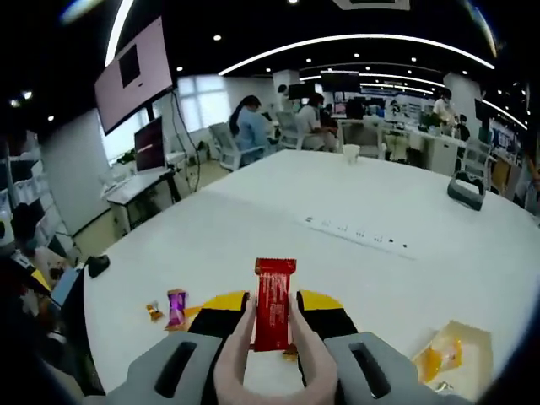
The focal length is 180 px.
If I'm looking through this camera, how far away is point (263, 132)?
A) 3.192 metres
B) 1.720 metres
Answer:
B)
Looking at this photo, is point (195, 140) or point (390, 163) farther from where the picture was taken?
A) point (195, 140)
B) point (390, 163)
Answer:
A)
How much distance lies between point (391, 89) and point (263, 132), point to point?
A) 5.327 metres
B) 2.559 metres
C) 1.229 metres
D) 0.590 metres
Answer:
A)
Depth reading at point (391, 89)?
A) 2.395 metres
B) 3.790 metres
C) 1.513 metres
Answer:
B)
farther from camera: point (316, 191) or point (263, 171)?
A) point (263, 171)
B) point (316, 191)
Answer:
A)
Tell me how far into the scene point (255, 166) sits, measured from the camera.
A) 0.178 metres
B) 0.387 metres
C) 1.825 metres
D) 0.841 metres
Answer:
D)
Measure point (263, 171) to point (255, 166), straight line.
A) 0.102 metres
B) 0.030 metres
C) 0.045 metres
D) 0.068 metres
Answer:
A)
